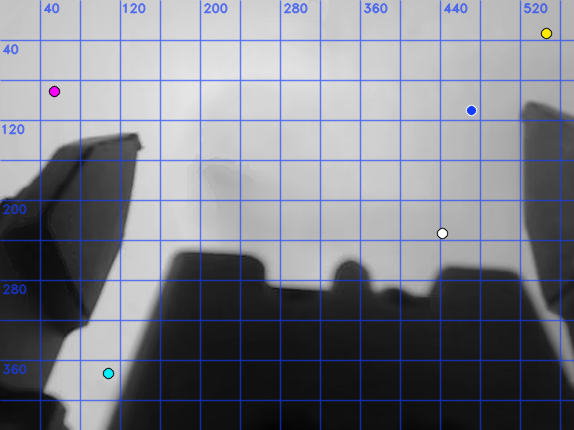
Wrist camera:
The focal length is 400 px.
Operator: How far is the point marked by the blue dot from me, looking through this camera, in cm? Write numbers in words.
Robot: Eleven centimetres.
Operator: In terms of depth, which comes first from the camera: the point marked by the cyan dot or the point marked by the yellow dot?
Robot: The point marked by the yellow dot.
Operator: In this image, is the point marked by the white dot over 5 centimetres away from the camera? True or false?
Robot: True.
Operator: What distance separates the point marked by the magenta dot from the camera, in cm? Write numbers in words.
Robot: Fifteen centimetres.
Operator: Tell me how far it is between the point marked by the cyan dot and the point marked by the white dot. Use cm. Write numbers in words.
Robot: Twelve centimetres.
